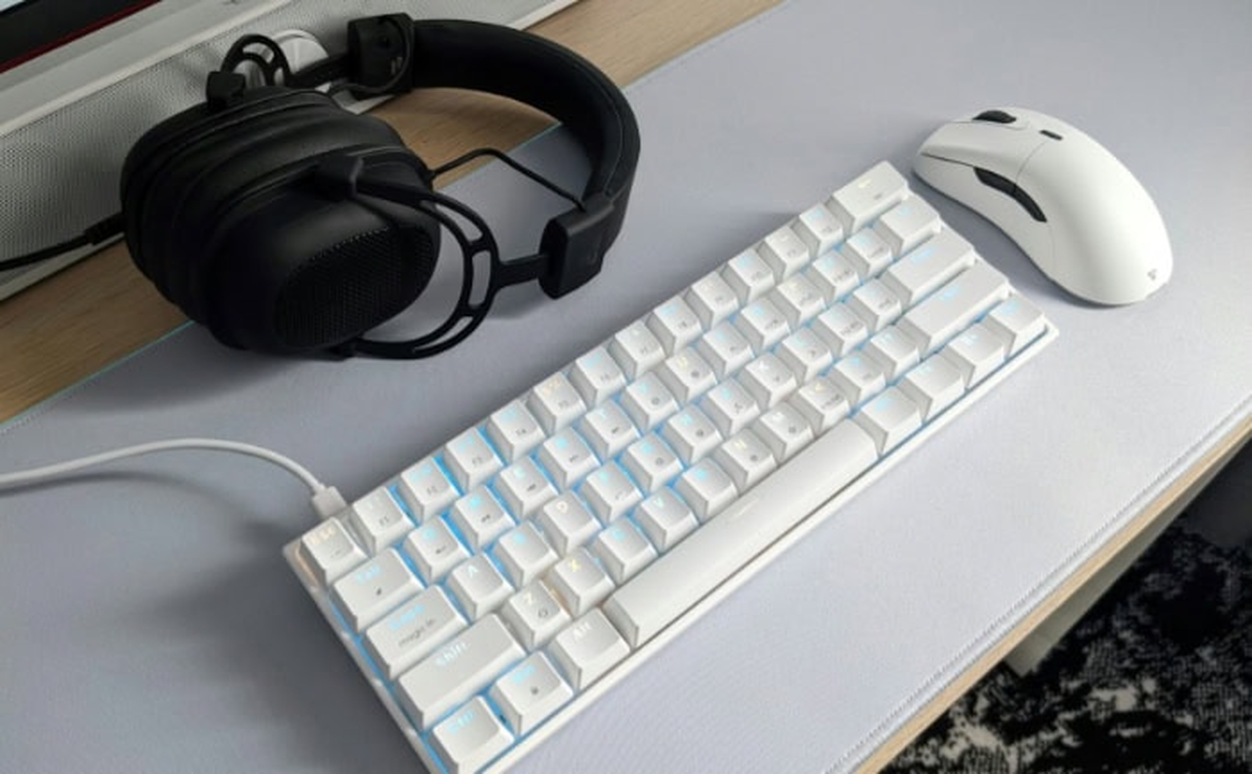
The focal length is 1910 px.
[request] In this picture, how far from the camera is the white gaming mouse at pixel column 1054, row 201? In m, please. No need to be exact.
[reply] 0.72 metres
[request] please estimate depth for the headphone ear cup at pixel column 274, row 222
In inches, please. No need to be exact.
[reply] 25 inches
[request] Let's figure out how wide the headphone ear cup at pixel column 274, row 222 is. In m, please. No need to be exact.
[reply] 0.09 metres
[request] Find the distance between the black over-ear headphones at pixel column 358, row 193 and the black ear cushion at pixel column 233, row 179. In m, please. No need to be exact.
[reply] 0.04 metres
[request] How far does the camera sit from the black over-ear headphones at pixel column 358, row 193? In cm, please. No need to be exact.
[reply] 64 centimetres
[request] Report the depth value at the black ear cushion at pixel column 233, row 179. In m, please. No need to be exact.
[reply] 0.63 metres
